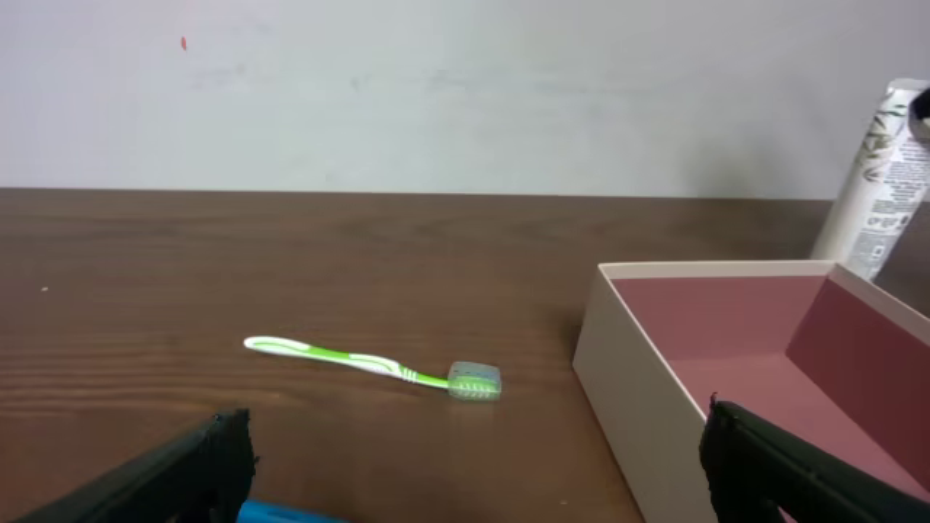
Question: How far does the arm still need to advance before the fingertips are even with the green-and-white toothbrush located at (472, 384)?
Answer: 7.1 in.

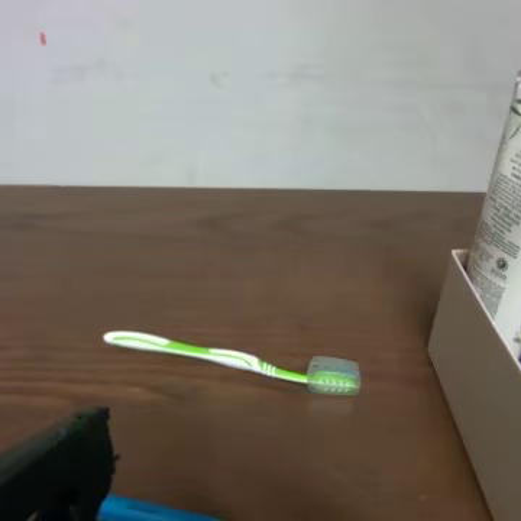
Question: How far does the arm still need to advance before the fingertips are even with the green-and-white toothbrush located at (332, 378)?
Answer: 7.1 in.

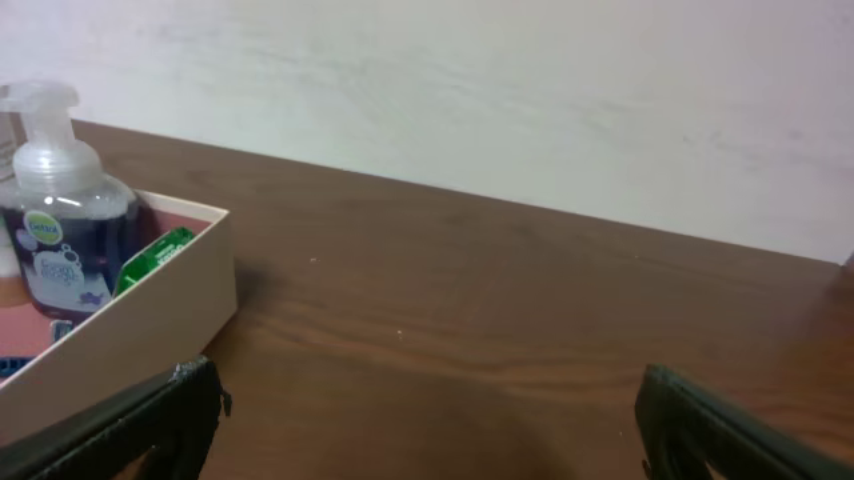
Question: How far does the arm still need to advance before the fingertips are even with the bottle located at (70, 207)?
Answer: 6.9 in.

